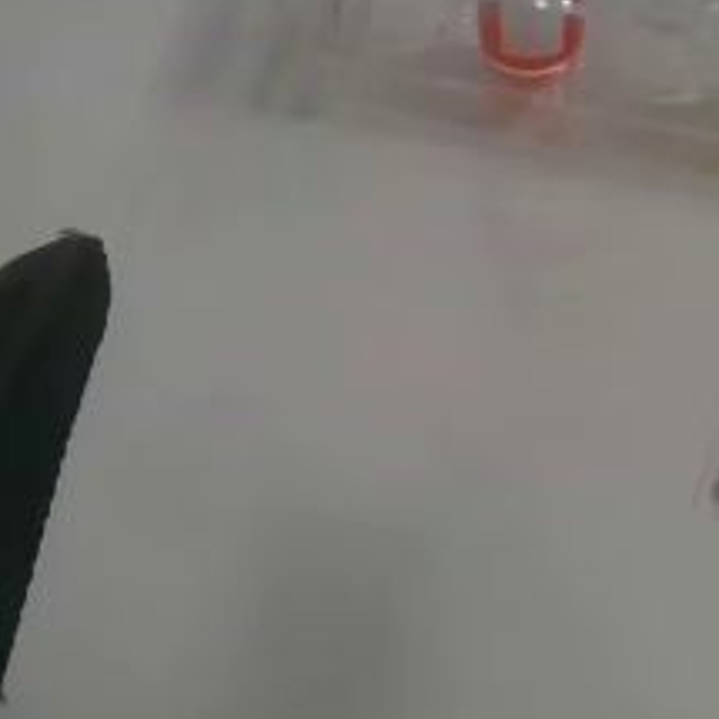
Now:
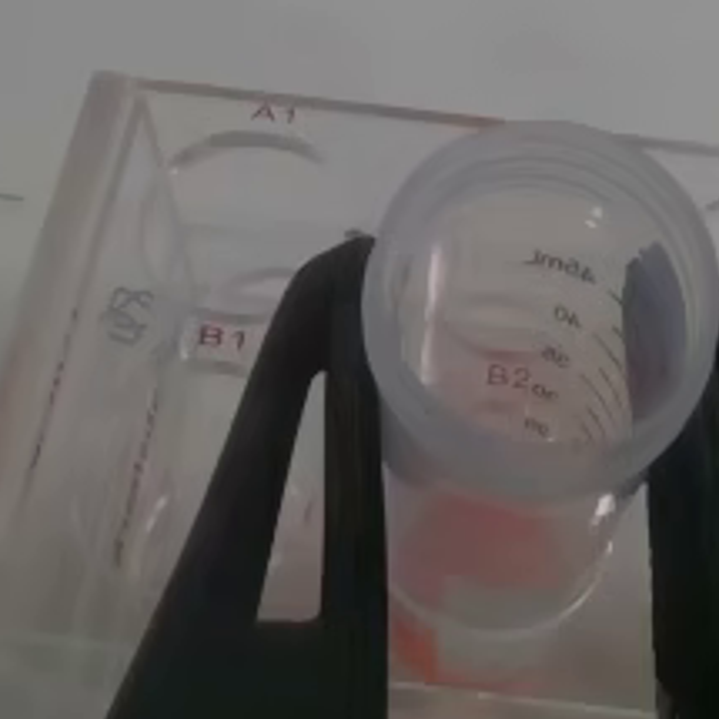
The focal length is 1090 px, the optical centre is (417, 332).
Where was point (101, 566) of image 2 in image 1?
[316, 45]
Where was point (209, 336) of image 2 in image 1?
out of view
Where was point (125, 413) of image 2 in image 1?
out of view
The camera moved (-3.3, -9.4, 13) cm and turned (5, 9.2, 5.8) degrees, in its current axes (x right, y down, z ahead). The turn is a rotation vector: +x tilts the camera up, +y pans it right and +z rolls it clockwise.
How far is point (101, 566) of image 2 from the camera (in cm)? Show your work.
Match in image 1: (316, 45)
Lens distortion: small
Corrected for the turn = (316, 45) rotated by (-5, -9.2, -5.8) degrees = (115, 158)
Parallax in y = 158 - 566 = -408 px
Pixels from centre = 158 - 332 = -174 px
Depth = (focal length * move down - pixels from centre * move ahead) / parallax = (1090 * (-9.4) - (-174) * 13) / (-408) = (-10246 - (-2262)) / (-408) = -7984 / (-408) = 19.6 cm
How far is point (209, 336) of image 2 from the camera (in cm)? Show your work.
Match in image 1: out of view, so can't triangulate
Depth by eye ≈ 21.2 cm
